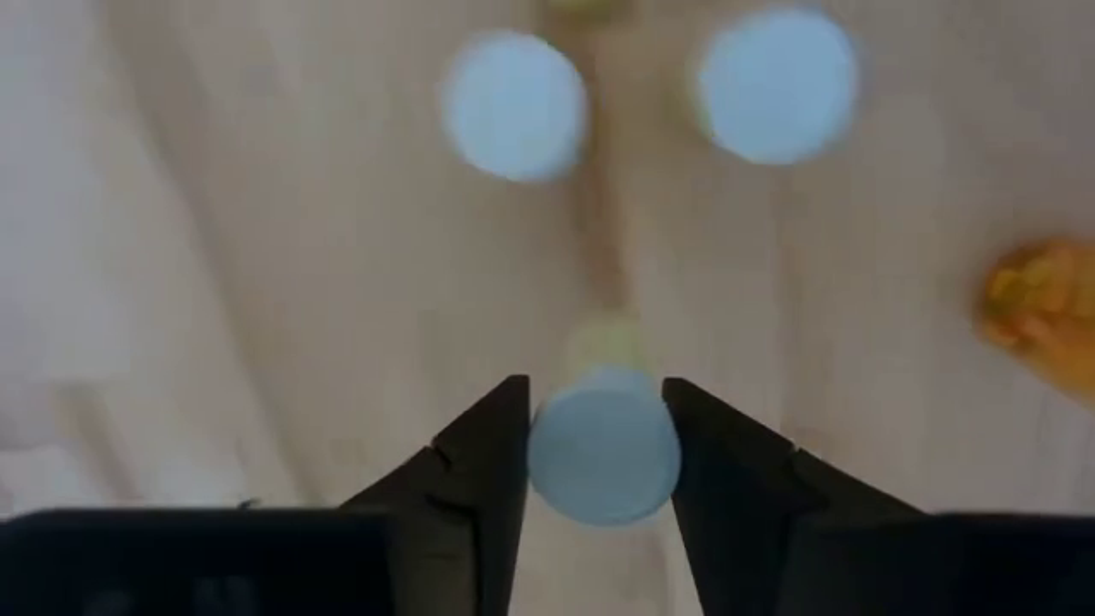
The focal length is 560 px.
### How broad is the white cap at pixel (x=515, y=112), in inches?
1.1 in.

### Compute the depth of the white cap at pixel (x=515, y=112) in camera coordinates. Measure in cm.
10.3 cm.

